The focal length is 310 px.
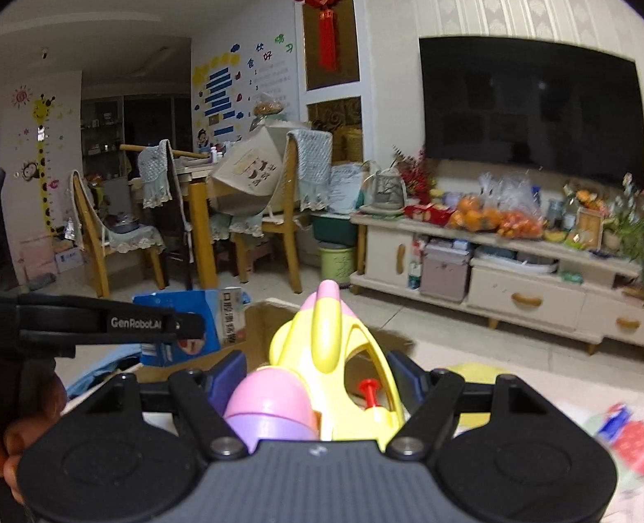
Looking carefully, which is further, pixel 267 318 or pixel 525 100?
pixel 525 100

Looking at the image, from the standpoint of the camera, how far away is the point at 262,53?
1779mm

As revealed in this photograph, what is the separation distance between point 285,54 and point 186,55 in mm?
1924

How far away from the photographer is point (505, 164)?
114.7 centimetres

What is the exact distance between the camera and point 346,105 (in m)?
1.562

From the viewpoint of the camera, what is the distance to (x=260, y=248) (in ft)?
6.258

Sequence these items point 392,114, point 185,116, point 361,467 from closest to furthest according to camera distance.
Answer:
point 361,467
point 392,114
point 185,116

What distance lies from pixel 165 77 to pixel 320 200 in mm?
3391

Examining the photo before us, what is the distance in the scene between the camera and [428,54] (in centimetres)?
116.7

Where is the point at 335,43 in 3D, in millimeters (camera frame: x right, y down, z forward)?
(82, -1269, 1443)

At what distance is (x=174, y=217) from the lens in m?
1.460

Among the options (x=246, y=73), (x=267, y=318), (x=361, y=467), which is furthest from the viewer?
(x=246, y=73)

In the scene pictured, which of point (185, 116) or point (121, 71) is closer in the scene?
point (121, 71)

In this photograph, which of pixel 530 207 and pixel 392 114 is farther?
pixel 392 114

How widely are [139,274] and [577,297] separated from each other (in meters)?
2.621

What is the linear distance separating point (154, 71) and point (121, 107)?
0.633 meters

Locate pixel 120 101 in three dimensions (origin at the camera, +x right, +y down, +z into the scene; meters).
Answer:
(-2.598, -2.154, 2.953)

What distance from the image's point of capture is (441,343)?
3.623ft

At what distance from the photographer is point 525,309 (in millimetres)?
1012

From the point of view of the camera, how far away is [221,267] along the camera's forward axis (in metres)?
1.958

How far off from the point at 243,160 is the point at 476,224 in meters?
1.030

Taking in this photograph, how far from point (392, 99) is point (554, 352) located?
4.588ft

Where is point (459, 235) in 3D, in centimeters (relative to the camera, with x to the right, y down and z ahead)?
(53.8, -10.9, 111.8)
